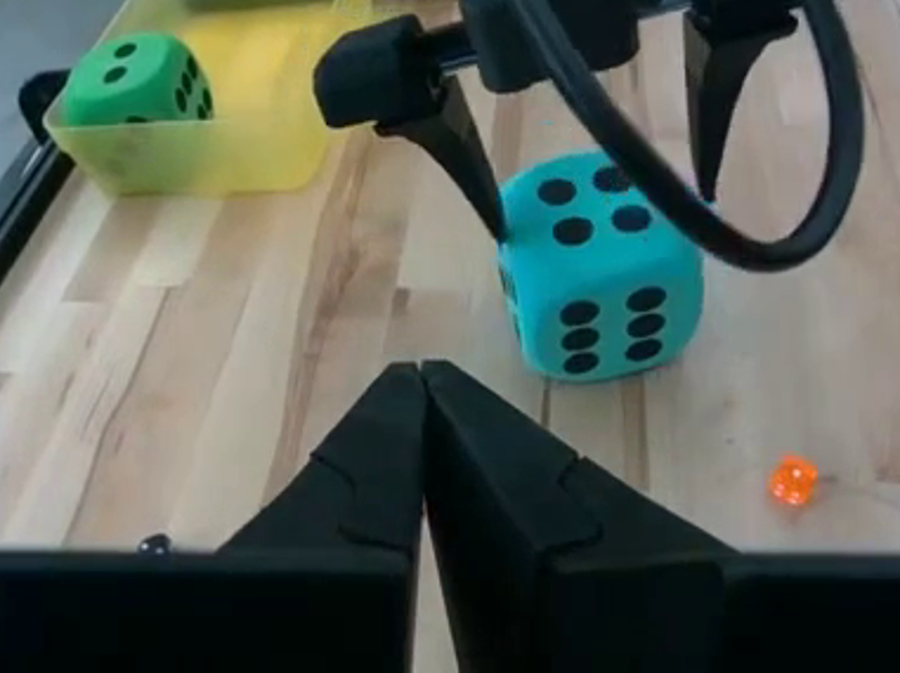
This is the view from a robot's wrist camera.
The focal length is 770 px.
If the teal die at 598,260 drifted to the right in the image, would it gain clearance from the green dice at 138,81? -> yes
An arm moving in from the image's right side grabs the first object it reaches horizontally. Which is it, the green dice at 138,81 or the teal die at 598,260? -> the teal die
